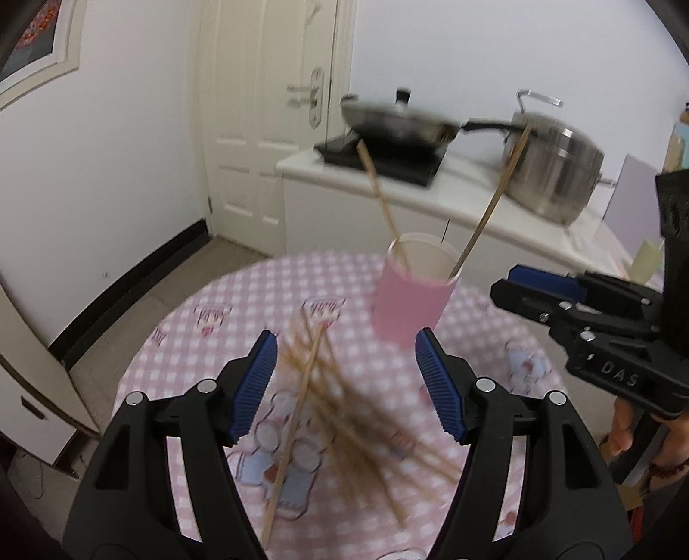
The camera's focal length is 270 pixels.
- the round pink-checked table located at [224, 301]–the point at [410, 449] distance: 11.6 inches.
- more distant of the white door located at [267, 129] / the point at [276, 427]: The white door located at [267, 129].
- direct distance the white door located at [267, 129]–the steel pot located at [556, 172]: 44.5 inches.
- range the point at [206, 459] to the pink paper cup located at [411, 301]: 9.2 inches.
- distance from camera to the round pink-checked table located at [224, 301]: 13.3 inches.
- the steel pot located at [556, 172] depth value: 17.1 inches.
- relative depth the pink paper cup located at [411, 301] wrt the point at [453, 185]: -12.7 inches.
